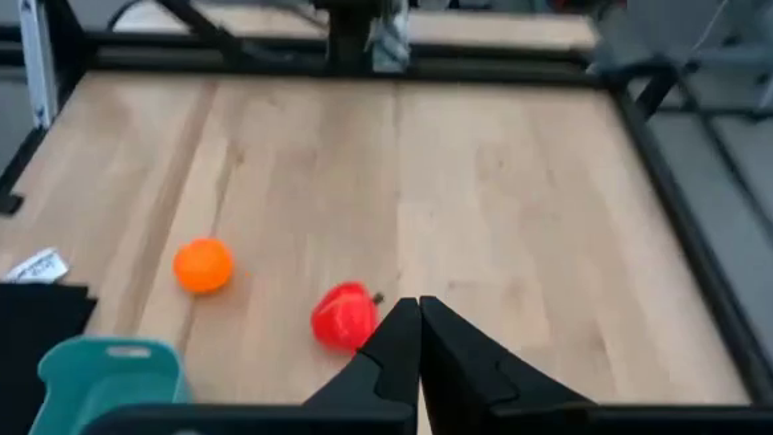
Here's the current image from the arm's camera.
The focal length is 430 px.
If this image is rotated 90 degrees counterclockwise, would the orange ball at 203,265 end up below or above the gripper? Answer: below
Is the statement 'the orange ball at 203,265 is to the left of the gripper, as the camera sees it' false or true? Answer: true
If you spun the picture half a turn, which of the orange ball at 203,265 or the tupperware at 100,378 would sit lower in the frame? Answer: the orange ball
